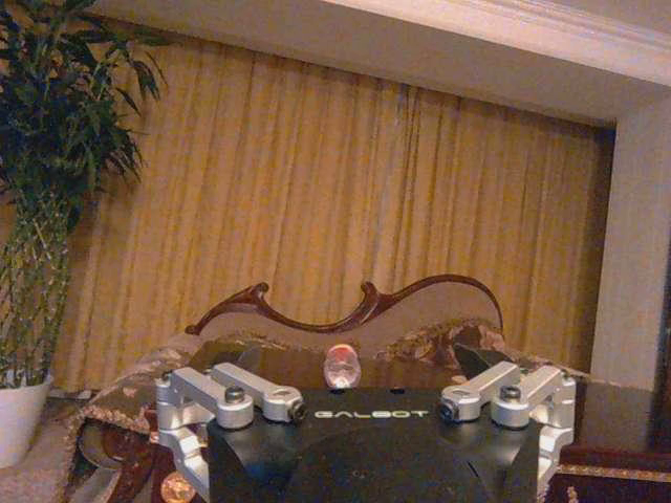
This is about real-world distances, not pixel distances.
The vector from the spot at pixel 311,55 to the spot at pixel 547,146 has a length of 1.831 meters.
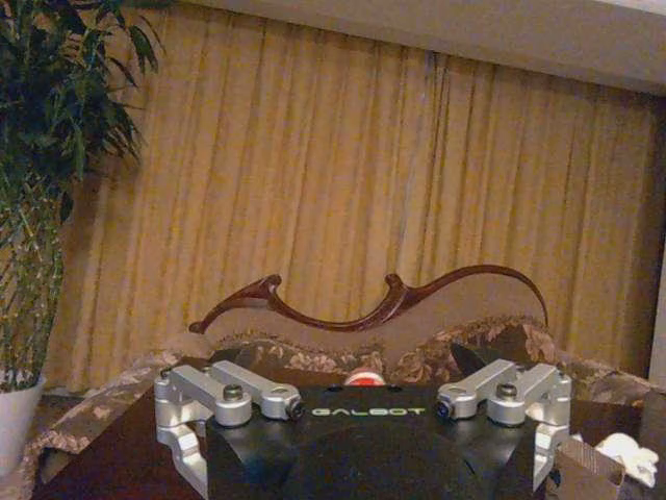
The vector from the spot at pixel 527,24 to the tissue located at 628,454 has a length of 2.144 meters.
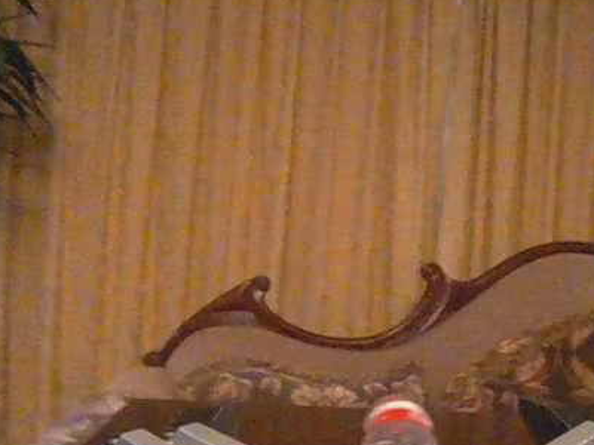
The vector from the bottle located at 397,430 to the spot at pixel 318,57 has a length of 2.141 meters.
